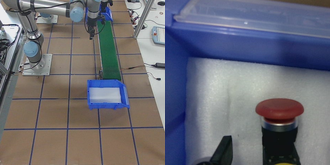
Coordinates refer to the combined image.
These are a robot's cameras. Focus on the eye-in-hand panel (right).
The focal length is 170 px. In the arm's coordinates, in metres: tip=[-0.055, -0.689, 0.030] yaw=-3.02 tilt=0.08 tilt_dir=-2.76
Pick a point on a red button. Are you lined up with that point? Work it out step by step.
Red button: at (279, 108)
Going straight down, the gripper lands at: (281, 139)
Error right in the picture ≈ -0.004 m
Error up in the picture ≈ 0.038 m
Picture right, in the arm's axes = (cos(yaw), sin(yaw)) = (cos(-3.02), sin(-3.02)) = (-0.993, -0.121)
Picture up, in the arm's axes = (-sin(yaw), cos(yaw)) = (0.121, -0.993)
Move = error right × picture right + error up × picture up = -0.004 × (-0.993, -0.121) + 0.038 × (0.121, -0.993) = (0.009, -0.037) m
Goal = tip + move = (-0.055, -0.689) + (0.009, -0.037) = (-0.046, -0.726) m
Length of the move = √(0.009² + (-0.037)²) = 0.038 m
Lined up (within 0.02 m)? 0.038 ≥ 0.02, so no
